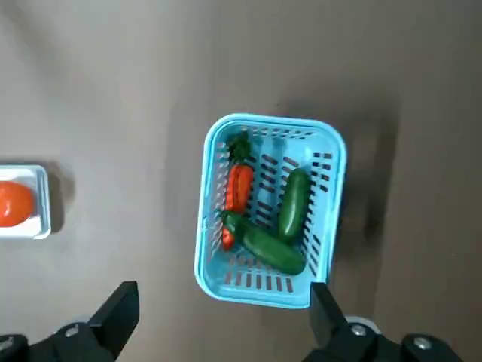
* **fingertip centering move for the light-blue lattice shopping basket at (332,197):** Right 14 cm, then up 0 cm
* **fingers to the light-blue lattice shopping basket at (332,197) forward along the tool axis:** 27 cm
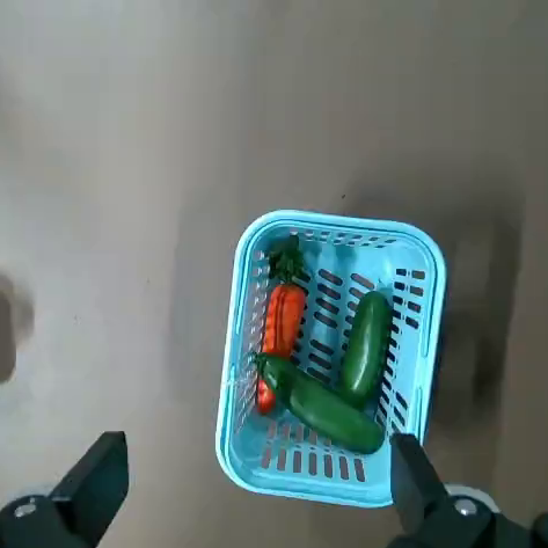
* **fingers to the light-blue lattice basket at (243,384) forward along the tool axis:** 32 cm
